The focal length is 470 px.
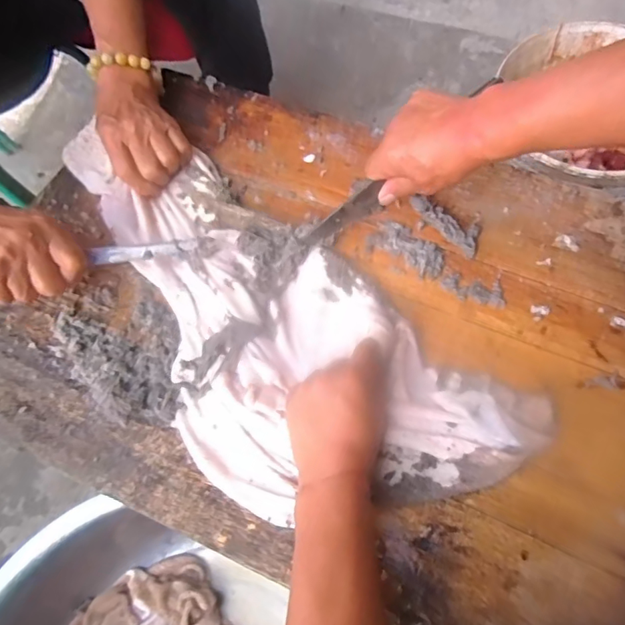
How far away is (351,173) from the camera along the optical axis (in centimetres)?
58.3

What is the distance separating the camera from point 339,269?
508 mm

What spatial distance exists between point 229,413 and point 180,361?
8.1 cm

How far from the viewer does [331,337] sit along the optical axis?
482 mm

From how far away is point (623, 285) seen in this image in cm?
44.3

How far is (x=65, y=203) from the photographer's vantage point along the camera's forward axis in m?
0.653

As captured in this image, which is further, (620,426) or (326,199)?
(326,199)

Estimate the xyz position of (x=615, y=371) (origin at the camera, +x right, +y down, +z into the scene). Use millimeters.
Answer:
(293, 56, 406)

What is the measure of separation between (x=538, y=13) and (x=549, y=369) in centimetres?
113.1

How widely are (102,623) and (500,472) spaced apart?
641 mm

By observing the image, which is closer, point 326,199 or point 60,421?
point 60,421

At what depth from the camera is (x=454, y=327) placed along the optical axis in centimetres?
46.2

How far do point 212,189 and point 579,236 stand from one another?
41.9 cm

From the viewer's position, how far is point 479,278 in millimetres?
485

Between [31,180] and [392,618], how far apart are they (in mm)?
1221

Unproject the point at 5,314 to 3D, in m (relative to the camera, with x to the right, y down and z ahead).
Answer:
(-0.323, 0.007, 0.587)

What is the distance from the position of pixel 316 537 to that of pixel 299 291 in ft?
0.861

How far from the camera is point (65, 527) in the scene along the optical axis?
66.8 cm

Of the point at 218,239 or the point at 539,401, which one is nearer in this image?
the point at 539,401

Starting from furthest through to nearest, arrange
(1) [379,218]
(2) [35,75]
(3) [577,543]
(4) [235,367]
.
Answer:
(2) [35,75]
(1) [379,218]
(4) [235,367]
(3) [577,543]

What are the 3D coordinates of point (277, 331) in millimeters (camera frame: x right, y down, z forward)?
(-30, 22, 497)

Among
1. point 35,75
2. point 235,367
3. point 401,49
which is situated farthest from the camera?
point 401,49

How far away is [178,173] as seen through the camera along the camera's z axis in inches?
24.67
